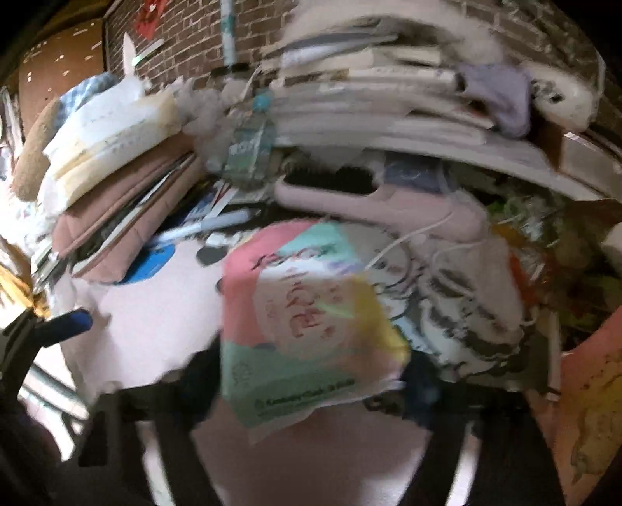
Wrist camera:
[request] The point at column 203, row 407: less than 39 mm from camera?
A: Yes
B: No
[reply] B
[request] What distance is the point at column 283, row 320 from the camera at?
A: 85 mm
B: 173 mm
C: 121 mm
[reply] A
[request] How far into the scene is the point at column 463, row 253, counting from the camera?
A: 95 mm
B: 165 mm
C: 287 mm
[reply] B
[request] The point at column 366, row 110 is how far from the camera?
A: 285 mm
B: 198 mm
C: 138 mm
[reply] B
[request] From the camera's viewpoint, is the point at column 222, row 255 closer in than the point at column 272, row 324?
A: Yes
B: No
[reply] B
